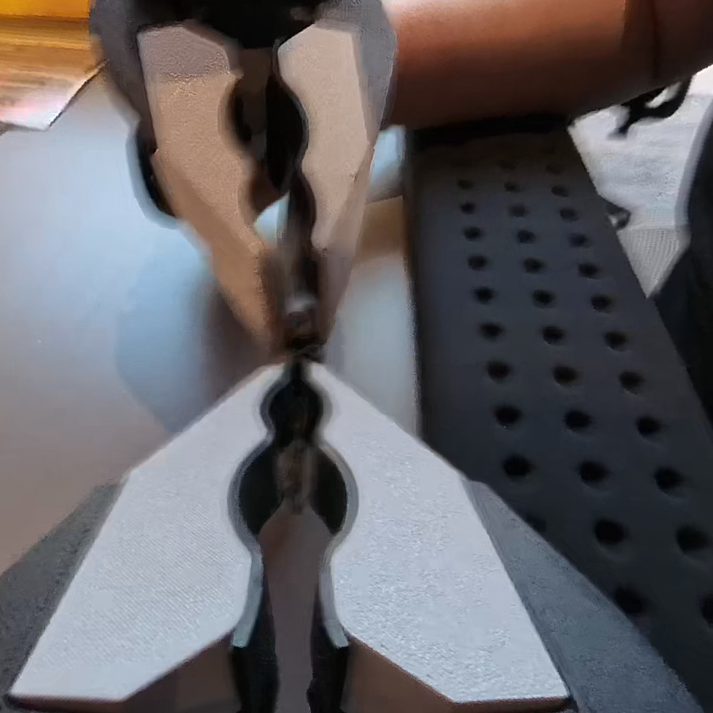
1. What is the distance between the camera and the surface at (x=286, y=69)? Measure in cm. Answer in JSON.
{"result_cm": 19.0}
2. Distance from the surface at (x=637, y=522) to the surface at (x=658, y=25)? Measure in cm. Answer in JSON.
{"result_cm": 29.4}
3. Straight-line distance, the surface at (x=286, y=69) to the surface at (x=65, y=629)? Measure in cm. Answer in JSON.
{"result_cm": 17.3}
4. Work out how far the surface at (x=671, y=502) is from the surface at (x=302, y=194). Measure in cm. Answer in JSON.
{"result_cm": 14.8}
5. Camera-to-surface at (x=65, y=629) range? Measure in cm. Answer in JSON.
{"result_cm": 6.6}
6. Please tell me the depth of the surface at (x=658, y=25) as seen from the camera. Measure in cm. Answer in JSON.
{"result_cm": 35.8}
